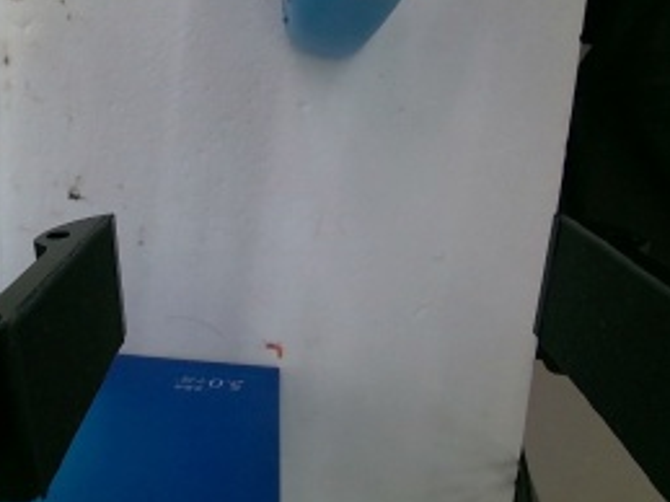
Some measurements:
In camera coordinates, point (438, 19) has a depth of 0.290 m.
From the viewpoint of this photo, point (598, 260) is 0.094 m away.
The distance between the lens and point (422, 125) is 0.299 m.
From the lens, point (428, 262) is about 0.313 m away.
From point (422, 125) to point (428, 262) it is 0.074 m.
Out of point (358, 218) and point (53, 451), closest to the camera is point (53, 451).
